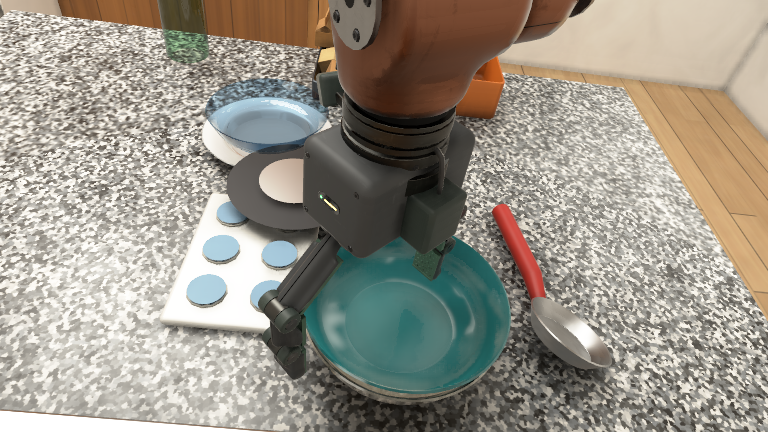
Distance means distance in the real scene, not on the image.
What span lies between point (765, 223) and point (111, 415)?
2560 millimetres

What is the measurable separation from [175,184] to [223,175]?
2.21 inches

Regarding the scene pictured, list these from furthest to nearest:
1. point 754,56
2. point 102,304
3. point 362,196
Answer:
point 754,56 > point 102,304 > point 362,196

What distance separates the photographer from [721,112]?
2879 mm

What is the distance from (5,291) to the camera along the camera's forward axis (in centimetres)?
48.0

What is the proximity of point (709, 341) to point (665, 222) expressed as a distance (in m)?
0.184

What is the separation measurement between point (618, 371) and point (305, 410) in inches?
11.82

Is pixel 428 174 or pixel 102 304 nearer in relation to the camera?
pixel 428 174

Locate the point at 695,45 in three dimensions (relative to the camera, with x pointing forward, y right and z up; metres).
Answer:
(2.894, 1.749, 0.958)

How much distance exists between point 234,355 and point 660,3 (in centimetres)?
305.8

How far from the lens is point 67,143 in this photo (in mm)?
642

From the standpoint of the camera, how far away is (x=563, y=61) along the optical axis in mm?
2981

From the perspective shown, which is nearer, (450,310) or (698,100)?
(450,310)

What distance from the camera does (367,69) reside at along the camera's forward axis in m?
0.239

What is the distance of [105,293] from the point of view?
0.492m

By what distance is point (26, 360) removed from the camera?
43.5 cm

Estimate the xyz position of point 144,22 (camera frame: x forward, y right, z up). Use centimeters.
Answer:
(236.2, -109.8, 88.7)

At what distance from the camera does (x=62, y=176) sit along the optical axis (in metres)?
0.599

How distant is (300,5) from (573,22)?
1.512m

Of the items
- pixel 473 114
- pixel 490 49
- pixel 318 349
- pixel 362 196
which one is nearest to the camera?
pixel 490 49

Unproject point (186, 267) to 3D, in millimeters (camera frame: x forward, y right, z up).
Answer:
(513, -197, -51)

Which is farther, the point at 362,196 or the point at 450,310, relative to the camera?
the point at 450,310

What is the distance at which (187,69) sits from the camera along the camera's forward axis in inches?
31.64
